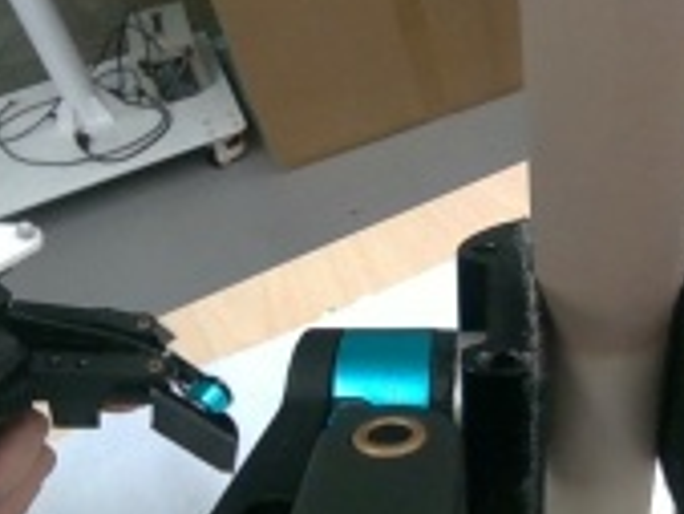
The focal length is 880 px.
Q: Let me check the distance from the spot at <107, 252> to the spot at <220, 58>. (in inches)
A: Roughly 26.5 inches.
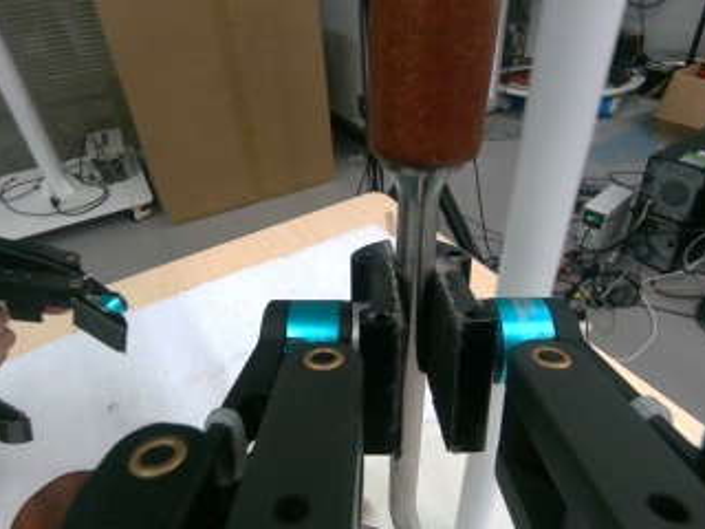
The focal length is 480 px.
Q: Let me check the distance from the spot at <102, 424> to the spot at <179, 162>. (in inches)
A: Roughly 60.3 inches.
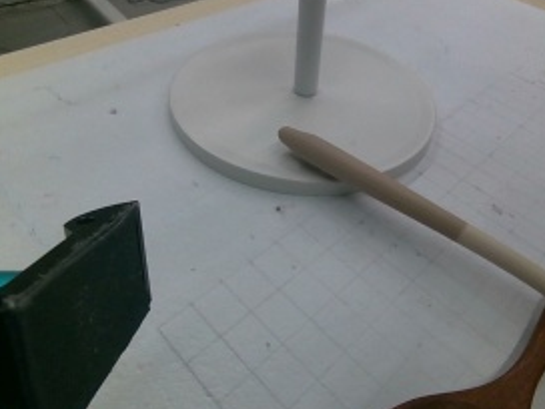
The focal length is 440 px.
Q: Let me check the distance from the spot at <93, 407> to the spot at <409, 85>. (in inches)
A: Roughly 12.4 inches.
